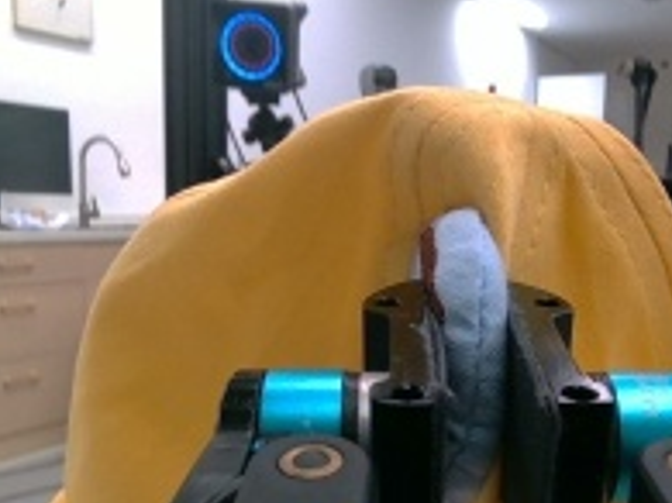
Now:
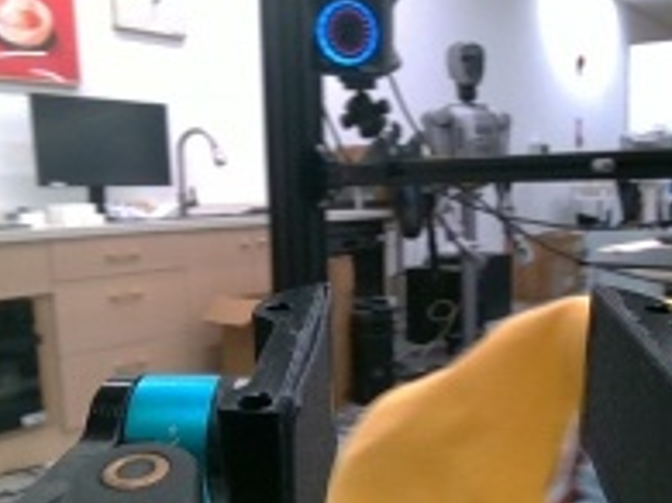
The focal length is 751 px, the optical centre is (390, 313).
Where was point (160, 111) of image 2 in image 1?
[61, 117]
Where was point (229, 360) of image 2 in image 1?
hidden
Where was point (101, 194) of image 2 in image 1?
out of view
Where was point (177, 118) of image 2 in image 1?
[80, 125]
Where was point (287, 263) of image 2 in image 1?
hidden
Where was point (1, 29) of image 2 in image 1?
out of view
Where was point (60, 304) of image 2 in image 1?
out of view
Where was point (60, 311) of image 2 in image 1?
out of view
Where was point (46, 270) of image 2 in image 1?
out of view
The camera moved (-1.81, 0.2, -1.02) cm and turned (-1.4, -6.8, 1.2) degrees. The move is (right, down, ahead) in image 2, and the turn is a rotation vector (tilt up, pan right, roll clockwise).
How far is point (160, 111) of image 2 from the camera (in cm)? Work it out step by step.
In image 1: (61, 117)
Lens distortion: small
Corrected for the turn = (61, 117) rotated by (1.4, 6.8, -1.2) degrees = (157, 112)
Shift in x = 157 - 160 = -3 px, too small to triangulate
Estimated depth ≈ 345.2 cm
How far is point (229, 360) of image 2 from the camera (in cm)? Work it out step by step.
In image 1: hidden, so can't triangulate
Estimated depth ≈ 322.5 cm
